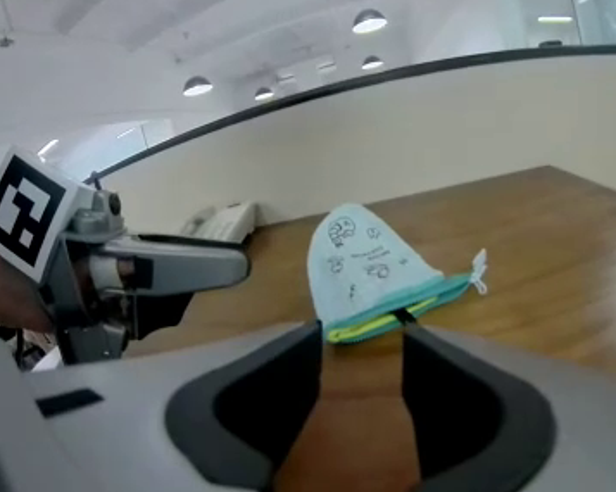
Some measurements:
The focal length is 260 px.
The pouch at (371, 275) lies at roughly 26.8cm from the camera.
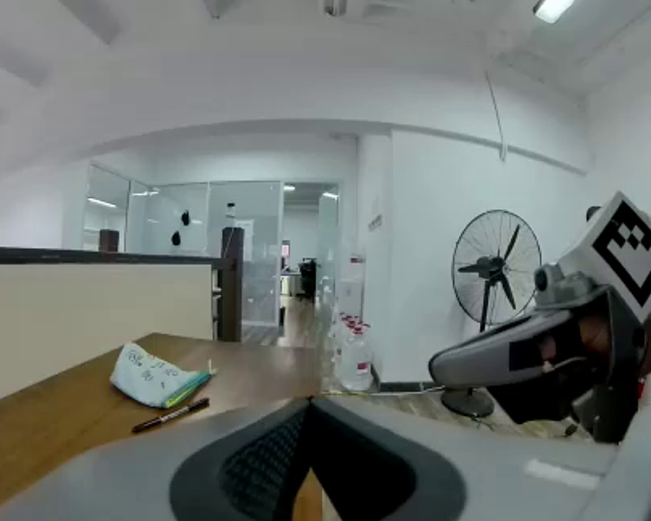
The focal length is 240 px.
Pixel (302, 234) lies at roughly 451.6cm from the camera.
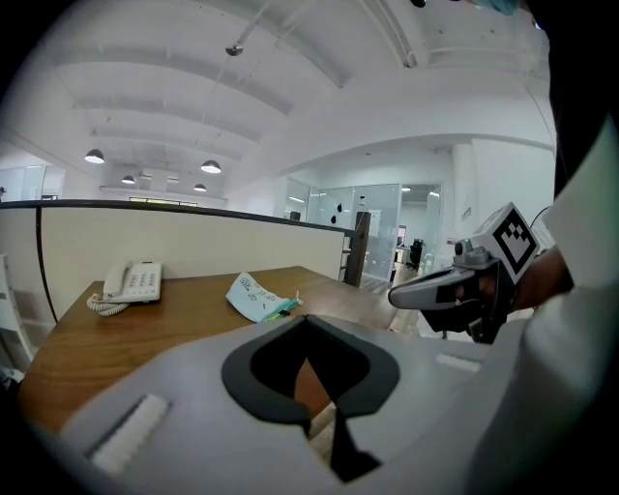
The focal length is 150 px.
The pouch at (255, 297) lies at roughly 36.7cm from the camera.
